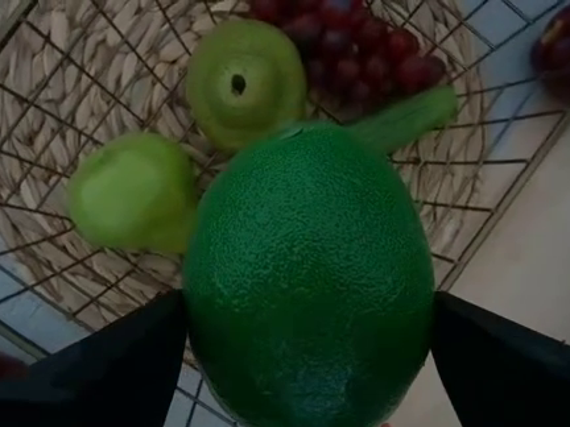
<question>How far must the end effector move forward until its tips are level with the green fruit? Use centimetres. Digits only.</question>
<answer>13.4</answer>
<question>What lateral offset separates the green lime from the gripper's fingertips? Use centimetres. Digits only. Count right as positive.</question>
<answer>-0.3</answer>
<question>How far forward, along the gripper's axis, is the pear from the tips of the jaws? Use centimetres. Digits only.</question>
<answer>13.0</answer>
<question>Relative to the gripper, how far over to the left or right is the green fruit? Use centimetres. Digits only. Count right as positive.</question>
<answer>-9.1</answer>
